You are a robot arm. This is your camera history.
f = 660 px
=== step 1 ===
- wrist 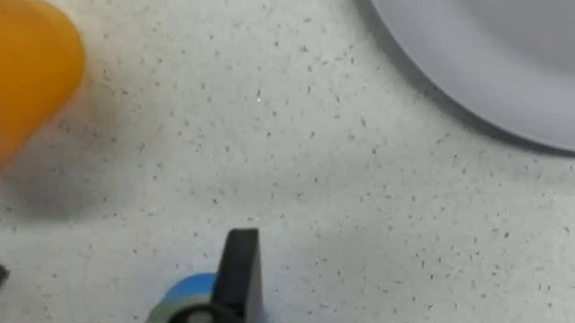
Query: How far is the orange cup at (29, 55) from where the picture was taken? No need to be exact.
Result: Relative to the camera, the orange cup at (29, 55) sits at a depth of 251 mm.
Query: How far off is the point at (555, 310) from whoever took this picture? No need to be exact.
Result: The estimated depth of the point at (555, 310) from the camera is 342 mm.
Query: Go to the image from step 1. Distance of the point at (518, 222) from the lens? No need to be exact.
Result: The image puts the point at (518, 222) at a depth of 329 mm.
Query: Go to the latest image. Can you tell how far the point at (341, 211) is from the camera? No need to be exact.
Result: Relative to the camera, the point at (341, 211) sits at a depth of 335 mm.
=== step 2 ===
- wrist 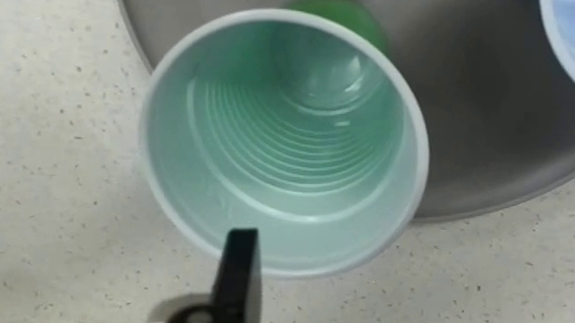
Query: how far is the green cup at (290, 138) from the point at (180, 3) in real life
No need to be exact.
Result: A string stretched from the point at (180, 3) to the green cup at (290, 138) would measure 83 mm.
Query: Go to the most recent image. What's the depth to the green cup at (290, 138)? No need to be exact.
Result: The estimated depth of the green cup at (290, 138) from the camera is 295 mm.
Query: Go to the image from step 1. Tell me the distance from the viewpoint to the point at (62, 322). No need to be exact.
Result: Seen from the camera, the point at (62, 322) lies at a depth of 370 mm.
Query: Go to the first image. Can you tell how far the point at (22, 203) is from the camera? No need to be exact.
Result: The point at (22, 203) appears at a camera distance of 349 mm.
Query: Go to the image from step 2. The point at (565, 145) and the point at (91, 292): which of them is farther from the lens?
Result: Of the two, the point at (565, 145) and the point at (91, 292), the farther is the point at (91, 292).
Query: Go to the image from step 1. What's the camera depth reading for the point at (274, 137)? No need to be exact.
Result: The camera is separated from the point at (274, 137) by 326 mm.
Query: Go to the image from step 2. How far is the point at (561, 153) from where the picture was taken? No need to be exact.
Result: Looking through the camera, the point at (561, 153) is about 311 mm away.
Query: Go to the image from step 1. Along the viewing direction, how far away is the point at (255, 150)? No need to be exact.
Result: The z-distance from the camera to the point at (255, 150) is 329 mm.
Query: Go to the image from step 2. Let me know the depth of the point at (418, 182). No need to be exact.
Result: The point at (418, 182) appears at a camera distance of 202 mm.
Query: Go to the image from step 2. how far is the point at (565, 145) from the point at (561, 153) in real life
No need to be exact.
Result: Between the point at (561, 153) and the point at (565, 145), the distance is 4 mm.
